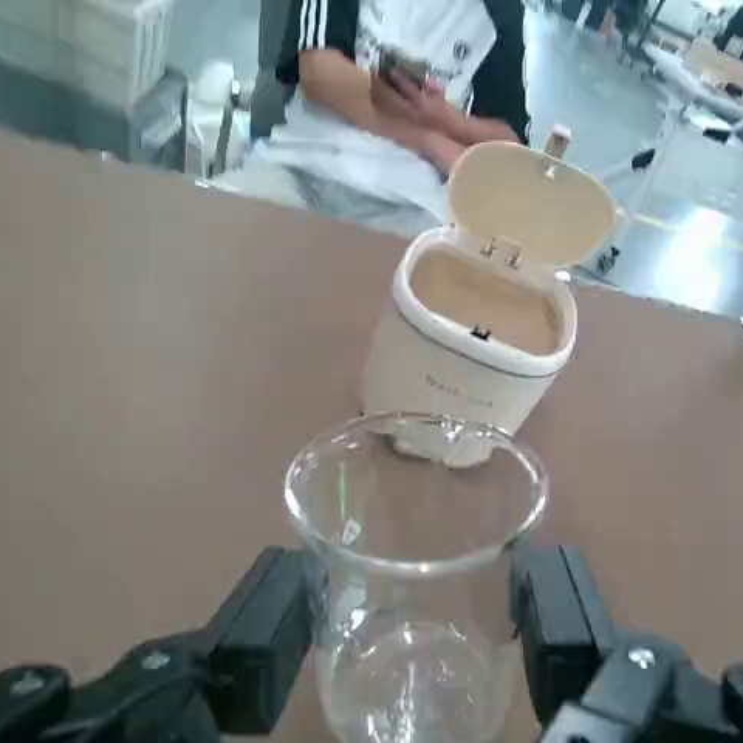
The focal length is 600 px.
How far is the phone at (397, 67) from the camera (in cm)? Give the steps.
Real span ≈ 7.7 cm
Edge pixels: (380, 63), (428, 76)
Span in pixels = √((428 - 380)² + (76 - 63)²) = 50 px
Distance = focal length · real span / span in pixels = 600 · 7.7 / 50 = 92.4 cm
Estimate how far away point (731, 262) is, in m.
2.927
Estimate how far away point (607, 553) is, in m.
0.467
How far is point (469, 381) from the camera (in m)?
0.386
